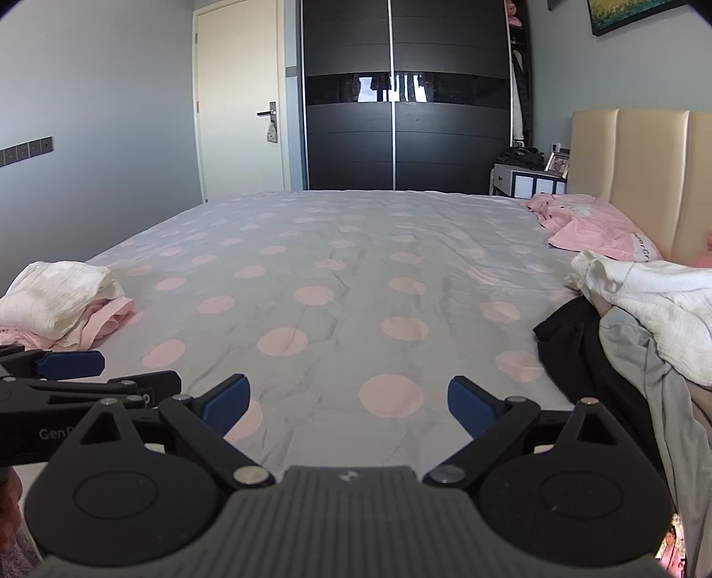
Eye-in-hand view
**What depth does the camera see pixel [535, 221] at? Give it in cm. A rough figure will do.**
112

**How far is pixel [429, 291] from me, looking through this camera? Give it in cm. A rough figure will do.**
61

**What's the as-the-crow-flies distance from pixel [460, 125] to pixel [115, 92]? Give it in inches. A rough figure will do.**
96

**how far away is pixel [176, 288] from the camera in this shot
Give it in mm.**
642

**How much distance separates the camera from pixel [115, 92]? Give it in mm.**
1441

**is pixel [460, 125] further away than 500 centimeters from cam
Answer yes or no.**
No.

